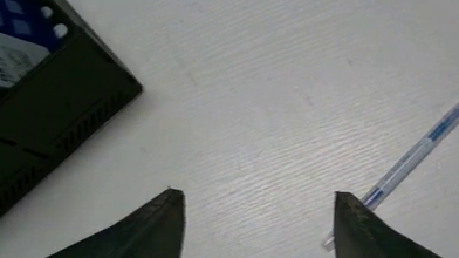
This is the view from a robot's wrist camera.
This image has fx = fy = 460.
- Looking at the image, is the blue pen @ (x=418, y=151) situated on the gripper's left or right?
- Right.
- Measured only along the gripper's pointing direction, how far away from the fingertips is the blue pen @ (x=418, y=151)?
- About 0.119 m.
